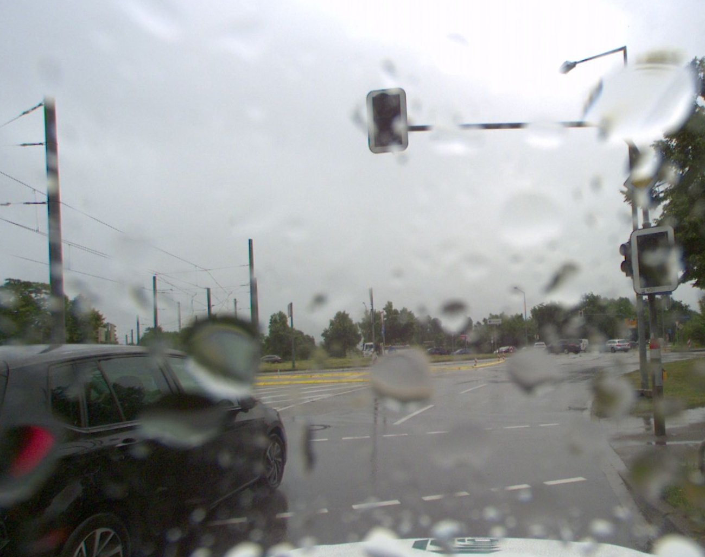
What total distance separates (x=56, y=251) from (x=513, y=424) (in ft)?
43.7

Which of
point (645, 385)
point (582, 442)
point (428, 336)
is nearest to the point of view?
point (582, 442)

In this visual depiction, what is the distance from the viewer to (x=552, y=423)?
9.10m

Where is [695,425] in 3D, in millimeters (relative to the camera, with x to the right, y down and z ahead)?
(5669, 2357, 7607)

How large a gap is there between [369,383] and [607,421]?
40.5ft

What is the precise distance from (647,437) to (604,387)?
700cm

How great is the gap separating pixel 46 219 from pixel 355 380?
11.4m

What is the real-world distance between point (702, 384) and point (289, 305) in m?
24.5

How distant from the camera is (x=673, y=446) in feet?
20.7

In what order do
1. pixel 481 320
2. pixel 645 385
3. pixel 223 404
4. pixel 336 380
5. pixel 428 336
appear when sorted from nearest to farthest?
pixel 223 404, pixel 645 385, pixel 336 380, pixel 428 336, pixel 481 320

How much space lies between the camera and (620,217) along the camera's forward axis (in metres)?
7.95

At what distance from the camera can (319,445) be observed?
7.95 m

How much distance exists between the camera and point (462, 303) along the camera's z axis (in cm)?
4414

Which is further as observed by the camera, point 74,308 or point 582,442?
point 74,308

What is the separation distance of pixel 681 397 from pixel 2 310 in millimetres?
91622

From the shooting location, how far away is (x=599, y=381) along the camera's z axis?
13.5 m

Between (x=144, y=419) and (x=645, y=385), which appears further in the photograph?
(x=645, y=385)

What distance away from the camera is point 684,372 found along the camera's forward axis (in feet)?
57.4

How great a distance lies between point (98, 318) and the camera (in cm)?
8159

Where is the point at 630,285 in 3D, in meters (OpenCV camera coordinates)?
(4.35, 0.08, 7.57)

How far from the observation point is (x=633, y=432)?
24.7ft

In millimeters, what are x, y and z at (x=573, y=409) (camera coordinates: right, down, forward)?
(5008, 2889, 10934)

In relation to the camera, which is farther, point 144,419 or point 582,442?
point 582,442
